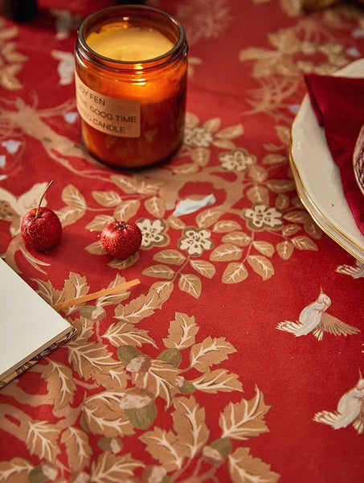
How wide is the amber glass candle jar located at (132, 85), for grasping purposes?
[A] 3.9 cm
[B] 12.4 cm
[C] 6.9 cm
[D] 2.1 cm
C
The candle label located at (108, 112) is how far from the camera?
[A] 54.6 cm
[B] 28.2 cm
A
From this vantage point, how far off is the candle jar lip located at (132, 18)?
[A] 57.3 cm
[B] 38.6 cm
A
